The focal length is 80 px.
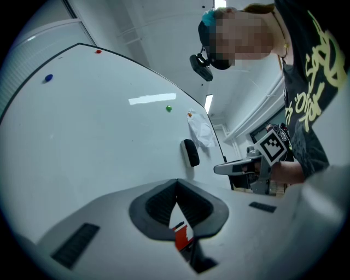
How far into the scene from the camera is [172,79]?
78.80 inches

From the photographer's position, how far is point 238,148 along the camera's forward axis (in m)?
3.038

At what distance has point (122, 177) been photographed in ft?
0.514

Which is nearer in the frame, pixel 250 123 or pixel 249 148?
pixel 249 148

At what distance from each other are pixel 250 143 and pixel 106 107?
3.784 meters

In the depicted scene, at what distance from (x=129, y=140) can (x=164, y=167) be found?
0.128 metres

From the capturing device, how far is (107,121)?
17.5cm

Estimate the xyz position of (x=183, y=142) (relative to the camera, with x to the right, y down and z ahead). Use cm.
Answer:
(3.2, 1.0, 32.7)

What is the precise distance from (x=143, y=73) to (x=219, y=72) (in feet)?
8.159

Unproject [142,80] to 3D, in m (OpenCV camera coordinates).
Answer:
(-0.161, -0.293, 0.337)

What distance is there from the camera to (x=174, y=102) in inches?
17.73

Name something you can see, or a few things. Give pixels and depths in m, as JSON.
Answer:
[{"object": "eraser", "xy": [191, 153], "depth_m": 0.303}]

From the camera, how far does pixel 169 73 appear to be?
1.836m

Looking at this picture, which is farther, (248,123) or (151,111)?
(248,123)

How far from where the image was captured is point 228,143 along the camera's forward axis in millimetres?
3297

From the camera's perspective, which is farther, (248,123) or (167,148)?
(248,123)

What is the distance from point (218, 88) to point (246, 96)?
3.210ft

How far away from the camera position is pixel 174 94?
0.501m
